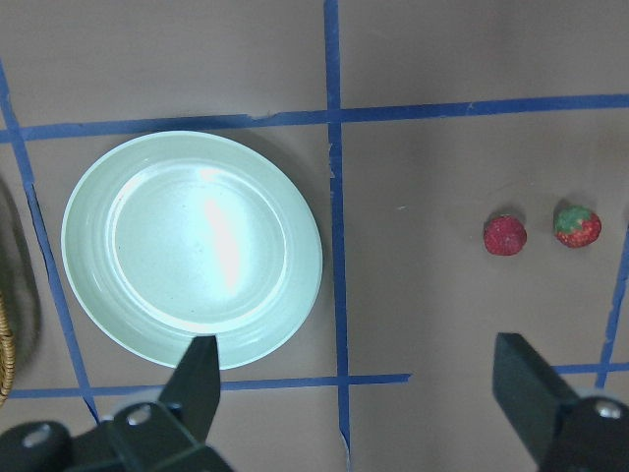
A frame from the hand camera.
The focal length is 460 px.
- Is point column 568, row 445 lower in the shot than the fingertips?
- yes
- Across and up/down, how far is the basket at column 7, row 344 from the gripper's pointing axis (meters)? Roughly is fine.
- 0.26 m left, then 0.09 m down
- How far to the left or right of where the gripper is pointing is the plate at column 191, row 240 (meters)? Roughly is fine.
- 0.12 m left
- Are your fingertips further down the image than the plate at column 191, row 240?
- yes
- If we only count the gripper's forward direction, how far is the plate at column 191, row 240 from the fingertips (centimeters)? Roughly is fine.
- 21 cm
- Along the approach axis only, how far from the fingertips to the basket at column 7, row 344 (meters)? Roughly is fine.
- 0.18 m
